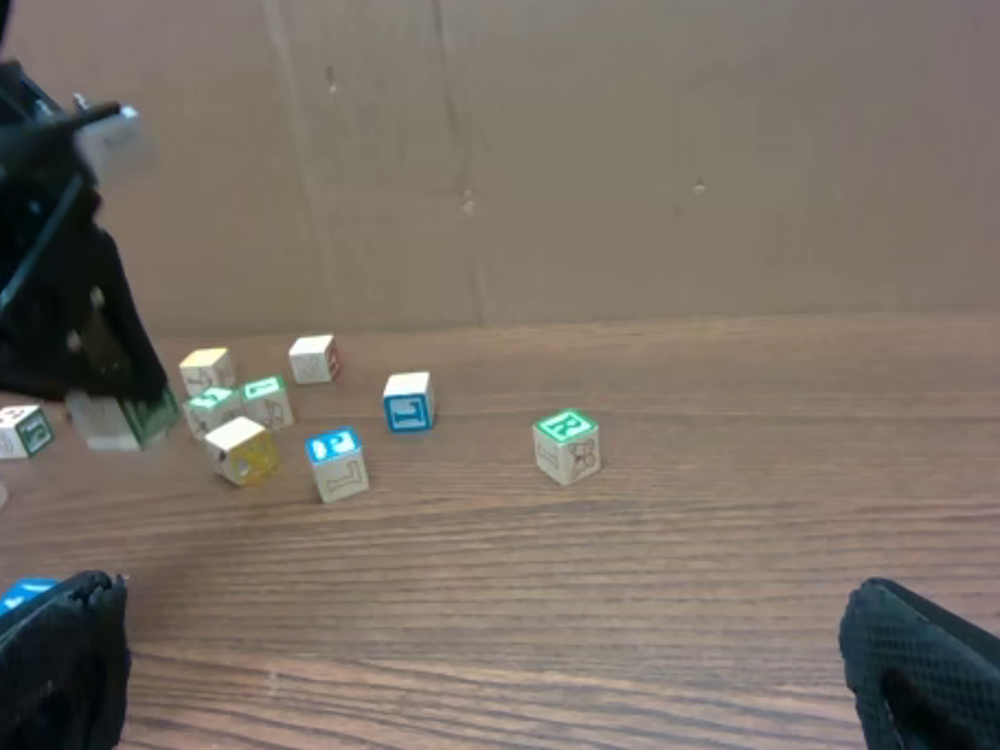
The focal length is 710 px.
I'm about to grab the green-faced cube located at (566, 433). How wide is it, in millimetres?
37 mm
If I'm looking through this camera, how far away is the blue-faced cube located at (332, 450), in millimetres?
433 mm
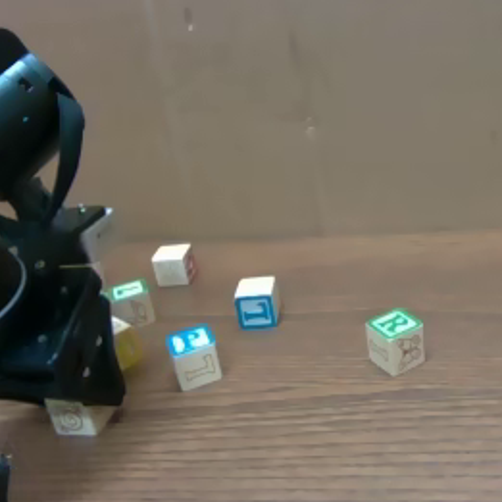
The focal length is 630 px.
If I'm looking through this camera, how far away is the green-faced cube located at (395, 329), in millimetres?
416 mm
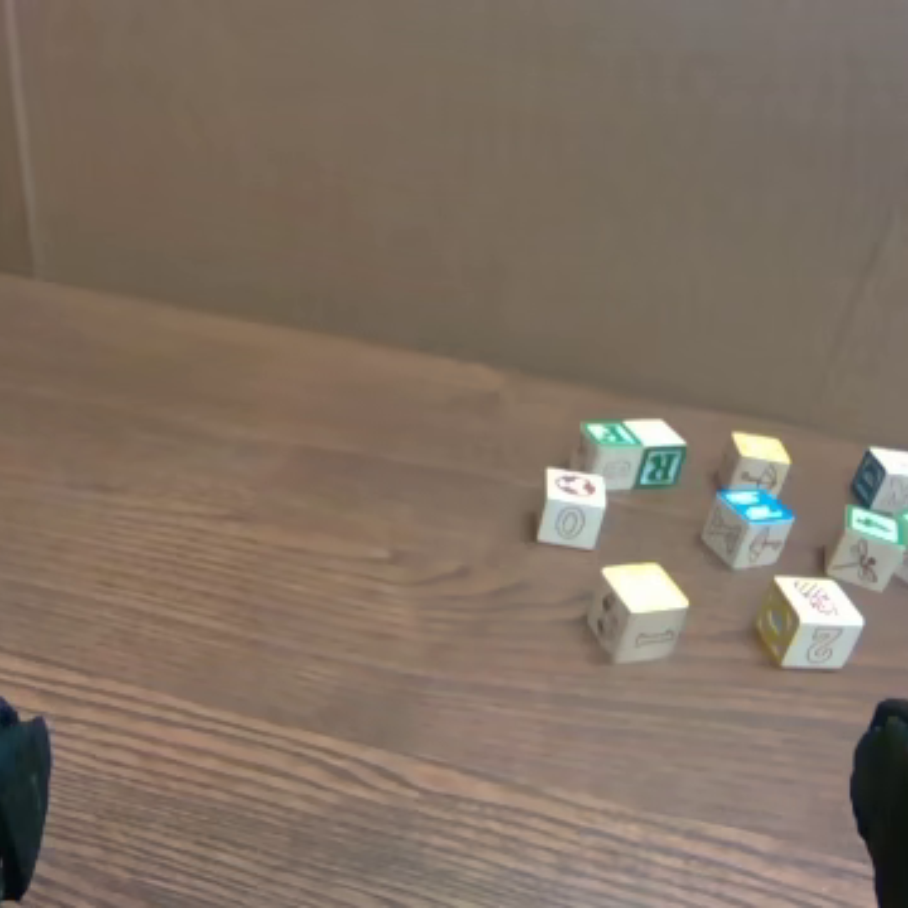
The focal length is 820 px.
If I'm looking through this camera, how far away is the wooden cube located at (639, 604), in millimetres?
348 mm
